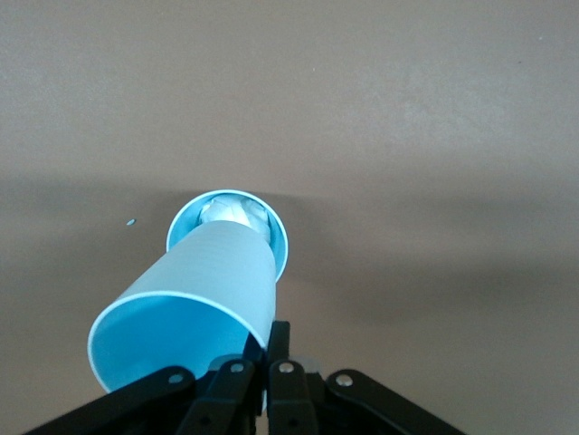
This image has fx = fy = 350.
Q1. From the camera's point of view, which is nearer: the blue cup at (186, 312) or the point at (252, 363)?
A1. The point at (252, 363), I think.

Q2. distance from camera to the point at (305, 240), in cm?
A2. Depth: 31.0 cm.

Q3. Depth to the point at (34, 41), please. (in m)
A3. I'd say 0.260 m.

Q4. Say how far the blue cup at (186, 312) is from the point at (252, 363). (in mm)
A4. About 80 mm apart.

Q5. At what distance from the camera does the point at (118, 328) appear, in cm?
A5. It's 14.9 cm away.

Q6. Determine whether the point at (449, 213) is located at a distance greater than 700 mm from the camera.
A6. no

